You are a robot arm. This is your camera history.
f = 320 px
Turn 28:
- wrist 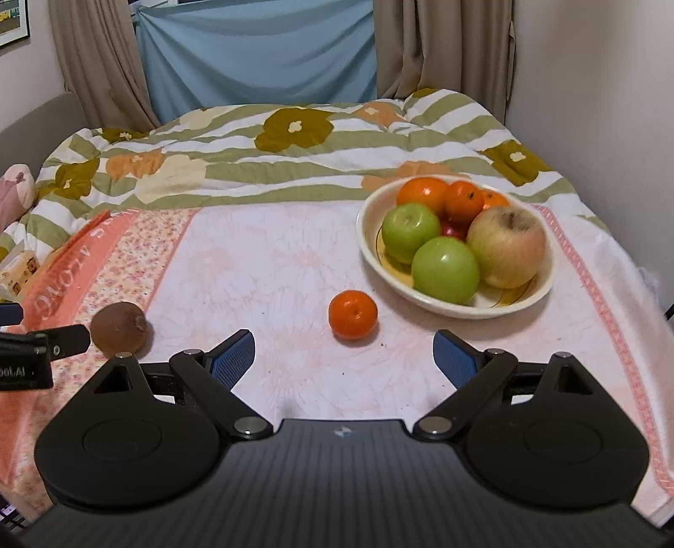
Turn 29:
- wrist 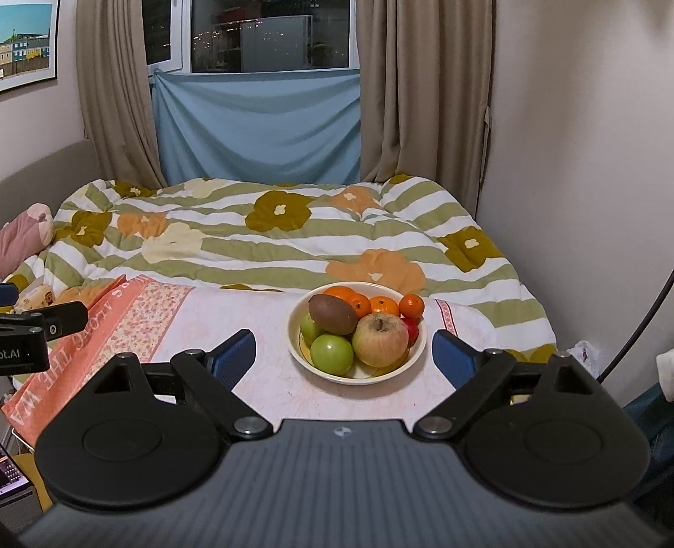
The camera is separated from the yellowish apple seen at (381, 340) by 37 centimeters.
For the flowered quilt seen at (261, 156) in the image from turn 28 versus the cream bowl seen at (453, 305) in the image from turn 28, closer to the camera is the cream bowl.
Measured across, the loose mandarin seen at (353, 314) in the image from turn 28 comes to 4 centimeters.
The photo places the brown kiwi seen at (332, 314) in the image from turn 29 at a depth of 38 centimeters.
